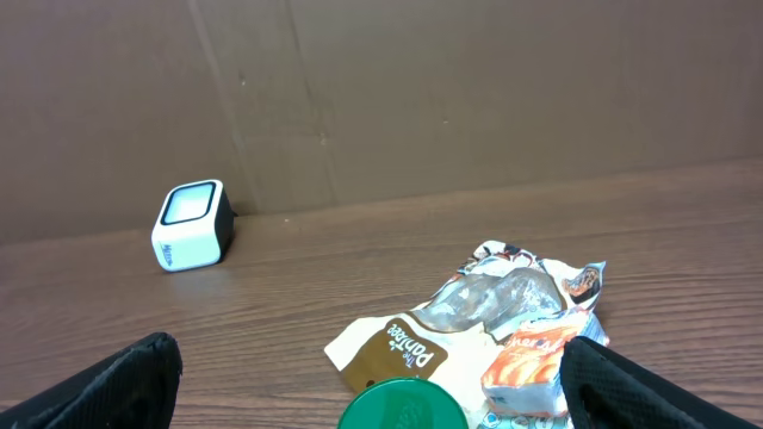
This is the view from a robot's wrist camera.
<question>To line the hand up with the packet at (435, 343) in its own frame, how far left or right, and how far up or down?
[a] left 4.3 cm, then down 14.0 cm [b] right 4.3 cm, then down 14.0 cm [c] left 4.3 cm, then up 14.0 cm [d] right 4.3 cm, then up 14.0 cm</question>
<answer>b</answer>
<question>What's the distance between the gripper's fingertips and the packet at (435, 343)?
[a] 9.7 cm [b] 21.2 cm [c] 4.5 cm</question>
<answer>b</answer>
